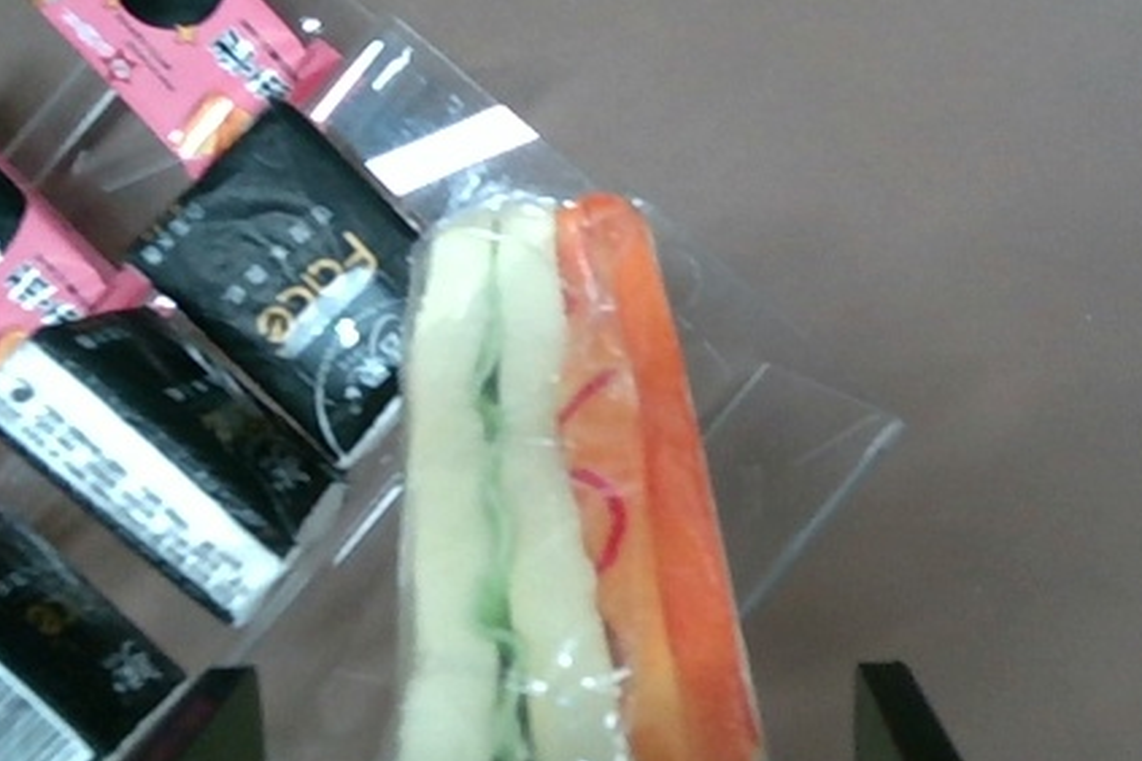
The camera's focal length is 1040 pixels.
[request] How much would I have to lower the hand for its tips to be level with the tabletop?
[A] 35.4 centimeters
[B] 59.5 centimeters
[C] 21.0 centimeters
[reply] C
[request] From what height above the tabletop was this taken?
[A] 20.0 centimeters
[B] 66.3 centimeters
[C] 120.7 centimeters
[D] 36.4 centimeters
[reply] D
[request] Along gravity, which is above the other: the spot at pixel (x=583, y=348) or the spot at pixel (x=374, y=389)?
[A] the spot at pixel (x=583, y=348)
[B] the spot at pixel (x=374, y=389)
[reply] A
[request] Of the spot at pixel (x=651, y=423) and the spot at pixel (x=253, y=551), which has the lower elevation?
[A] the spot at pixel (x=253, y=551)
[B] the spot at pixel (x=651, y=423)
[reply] A
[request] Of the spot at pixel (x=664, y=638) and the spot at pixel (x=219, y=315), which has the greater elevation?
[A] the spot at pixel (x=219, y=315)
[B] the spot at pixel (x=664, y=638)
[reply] B
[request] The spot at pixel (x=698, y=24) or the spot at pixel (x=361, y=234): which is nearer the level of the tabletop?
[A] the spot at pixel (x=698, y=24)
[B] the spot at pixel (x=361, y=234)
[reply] A
